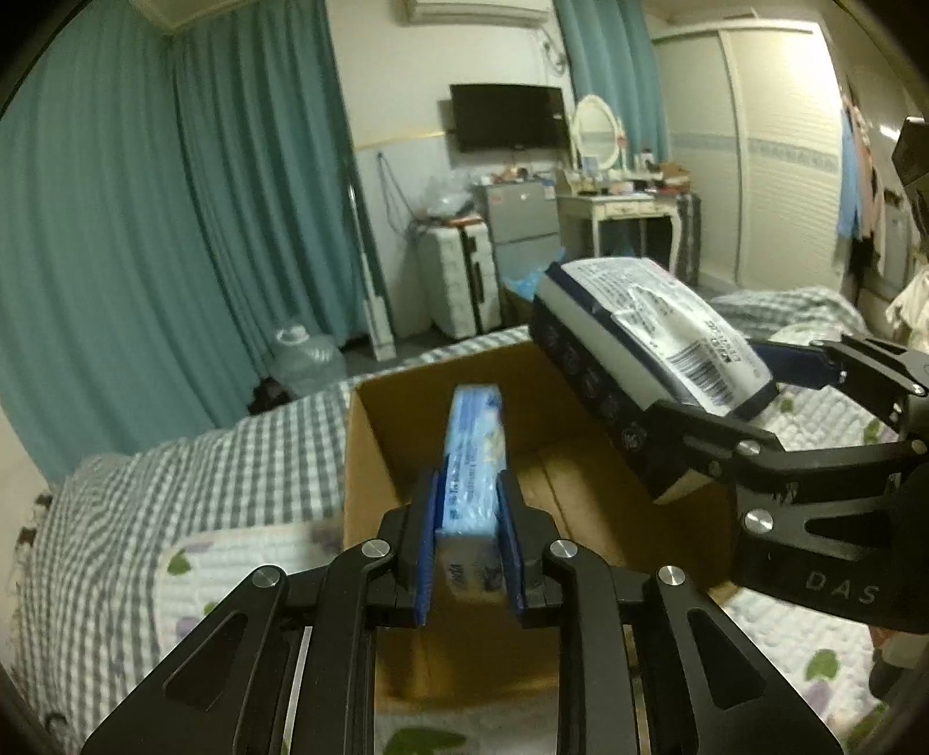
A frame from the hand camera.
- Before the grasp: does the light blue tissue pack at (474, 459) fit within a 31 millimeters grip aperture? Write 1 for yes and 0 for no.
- 1
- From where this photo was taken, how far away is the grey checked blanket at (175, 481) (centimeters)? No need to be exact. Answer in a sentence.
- The grey checked blanket at (175, 481) has a depth from the camera of 30 centimeters.
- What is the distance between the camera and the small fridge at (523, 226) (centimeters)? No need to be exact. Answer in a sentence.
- From the lens, the small fridge at (523, 226) is about 153 centimeters away.
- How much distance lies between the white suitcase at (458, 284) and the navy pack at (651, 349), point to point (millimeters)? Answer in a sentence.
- From the white suitcase at (458, 284) to the navy pack at (651, 349) it is 1518 millimeters.
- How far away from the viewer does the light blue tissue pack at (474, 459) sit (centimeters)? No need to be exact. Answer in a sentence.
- The z-distance from the camera to the light blue tissue pack at (474, 459) is 10 centimeters.
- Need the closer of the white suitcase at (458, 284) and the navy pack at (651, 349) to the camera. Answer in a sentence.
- Of the white suitcase at (458, 284) and the navy pack at (651, 349), nearest the camera position is the navy pack.
